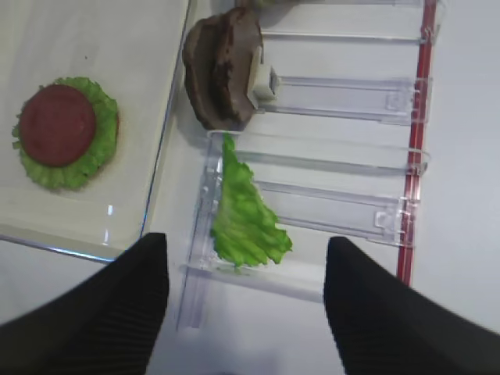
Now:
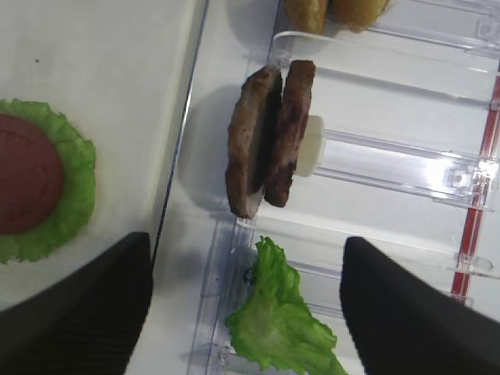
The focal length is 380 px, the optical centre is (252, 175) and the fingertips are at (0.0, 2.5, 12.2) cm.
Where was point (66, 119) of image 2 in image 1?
[100, 87]
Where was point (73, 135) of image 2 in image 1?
[103, 96]
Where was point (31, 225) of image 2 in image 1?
[72, 159]
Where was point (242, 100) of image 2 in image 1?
[193, 27]
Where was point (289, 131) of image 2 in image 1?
[221, 40]
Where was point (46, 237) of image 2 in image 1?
[82, 168]
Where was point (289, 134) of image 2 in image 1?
[221, 42]
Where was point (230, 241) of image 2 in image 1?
[214, 170]
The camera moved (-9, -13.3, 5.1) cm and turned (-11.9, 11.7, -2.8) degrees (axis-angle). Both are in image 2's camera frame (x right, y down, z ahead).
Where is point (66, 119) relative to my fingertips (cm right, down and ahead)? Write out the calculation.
In image 1: (100, 87)
Lens distortion: small
With the camera's turn undone = (100, 87) rotated by (11.9, -11.7, 2.8) degrees = (-10, -30)
Parallax in y = -30 - 119 = -149 px
Pixels from centre = -30 - 175 = -205 px
Depth = (focal length * move down - pixels from centre * move ahead) / parallax = (380 * (-13.3) - (-205) * 5.1) / (-149) = (-5054 - (-1045.5)) / (-149) = -4008.5 / (-149) = 26.9 cm
Right of the camera = (x - centre x) * depth / focal length = (66 - 252) * 26.9 / 380 = -13.2 cm
Down from the camera = (y - centre y) * depth / focal length = (119 - 175) * 26.9 / 380 = -4.0 cm
Offset = (right, down, depth) - fingertips = (-13.2, -4.0, 26.9) - (0.0, 2.5, 12.2) = (-13.2, -6.5, 14.7) cm
Between the fingers? no
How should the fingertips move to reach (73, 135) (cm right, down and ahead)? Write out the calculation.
In image 1: (103, 96)
Lens distortion: small
With the camera's turn undone = (103, 96) rotated by (11.9, -11.7, 2.8) degrees = (-5, -18)
Parallax in y = -18 - 135 = -153 px
Pixels from centre = -18 - 175 = -193 px
Depth = (focal length * move down - pixels from centre * move ahead) / parallax = (380 * (-13.3) - (-193) * 5.1) / (-153) = (-5054 - (-984.3)) / (-153) = -4069.7 / (-153) = 26.6 cm
Right of the camera = (x - centre x) * depth / focal length = (73 - 252) * 26.6 / 380 = -12.5 cm
Down from the camera = (y - centre y) * depth / focal length = (135 - 175) * 26.6 / 380 = -2.8 cm
Offset = (right, down, depth) - fingertips = (-12.5, -2.8, 26.6) - (0.0, 2.5, 12.2) = (-12.5, -5.3, 14.4) cm
Between the fingers? no
